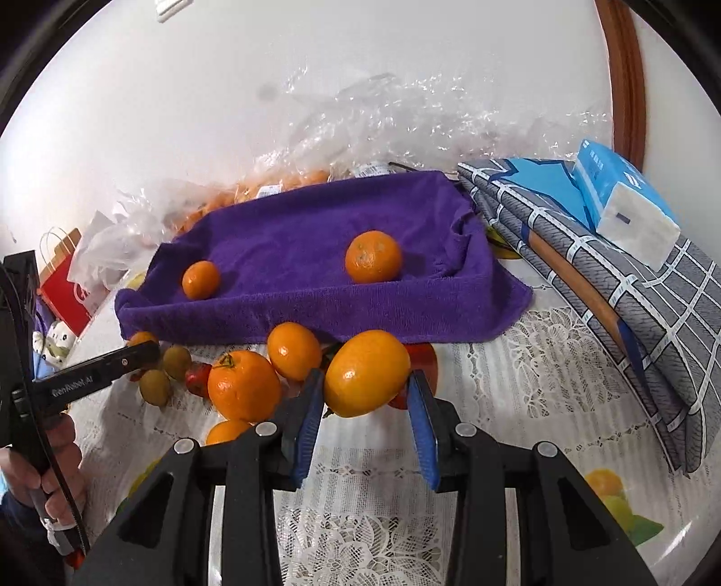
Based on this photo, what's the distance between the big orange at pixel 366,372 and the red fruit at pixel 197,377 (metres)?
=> 0.120
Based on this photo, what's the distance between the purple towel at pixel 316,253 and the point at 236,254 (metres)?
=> 0.108
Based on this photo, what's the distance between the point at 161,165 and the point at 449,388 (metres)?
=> 0.681
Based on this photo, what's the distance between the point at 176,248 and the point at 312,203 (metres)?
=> 0.180
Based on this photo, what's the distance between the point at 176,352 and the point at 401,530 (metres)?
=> 0.189
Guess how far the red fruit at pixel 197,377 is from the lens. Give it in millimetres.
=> 152
